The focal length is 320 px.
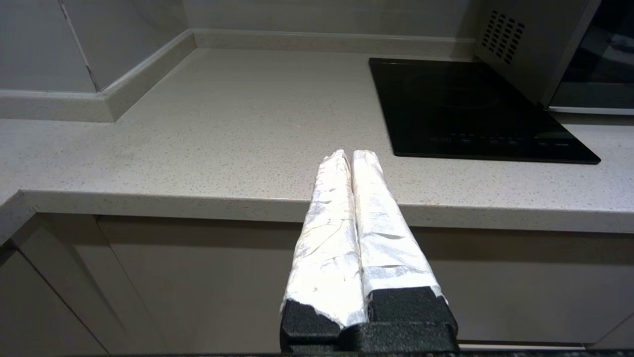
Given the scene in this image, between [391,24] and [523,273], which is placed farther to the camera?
[391,24]

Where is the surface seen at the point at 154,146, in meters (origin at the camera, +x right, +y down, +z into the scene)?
(-0.240, -0.053, 0.468)

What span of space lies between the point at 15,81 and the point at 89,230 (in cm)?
26.5

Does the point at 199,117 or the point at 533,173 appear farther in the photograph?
the point at 199,117

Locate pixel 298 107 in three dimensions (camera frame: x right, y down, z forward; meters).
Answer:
(-0.037, -0.138, 0.589)

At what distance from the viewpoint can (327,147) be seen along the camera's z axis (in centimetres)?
48.5

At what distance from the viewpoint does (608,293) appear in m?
0.536

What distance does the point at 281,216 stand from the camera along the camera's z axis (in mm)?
406

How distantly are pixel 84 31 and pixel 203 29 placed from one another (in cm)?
40.3

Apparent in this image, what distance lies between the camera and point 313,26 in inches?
32.54

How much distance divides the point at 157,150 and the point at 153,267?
0.187 metres

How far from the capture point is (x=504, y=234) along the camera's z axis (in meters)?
0.456

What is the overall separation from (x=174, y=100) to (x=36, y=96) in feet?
0.653

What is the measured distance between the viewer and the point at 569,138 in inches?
20.62

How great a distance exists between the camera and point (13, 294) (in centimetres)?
44.4

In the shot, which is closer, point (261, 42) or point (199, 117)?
point (199, 117)

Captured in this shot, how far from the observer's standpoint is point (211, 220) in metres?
0.432

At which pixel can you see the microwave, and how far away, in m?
[520, 49], 0.625 m
